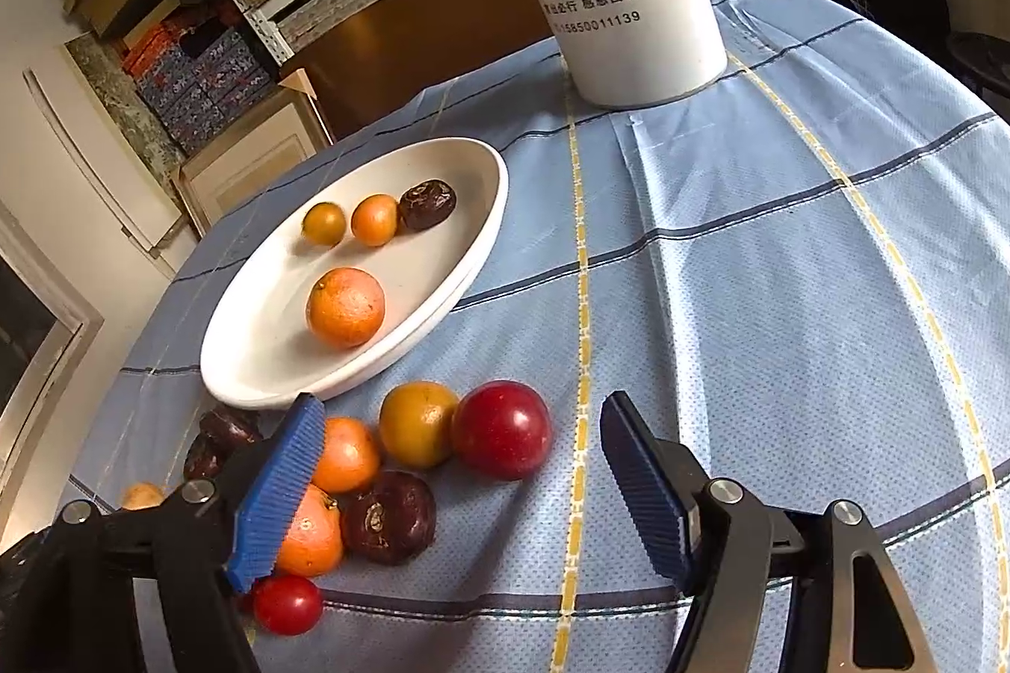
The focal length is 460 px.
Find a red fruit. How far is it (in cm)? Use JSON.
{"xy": [500, 432], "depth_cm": 15.4}
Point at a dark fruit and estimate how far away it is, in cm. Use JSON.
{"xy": [388, 523], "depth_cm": 15.9}
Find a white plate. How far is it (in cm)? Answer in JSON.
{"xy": [260, 355], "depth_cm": 30.8}
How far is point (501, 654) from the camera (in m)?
0.117
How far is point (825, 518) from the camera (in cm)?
6.0
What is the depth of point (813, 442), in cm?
11.6
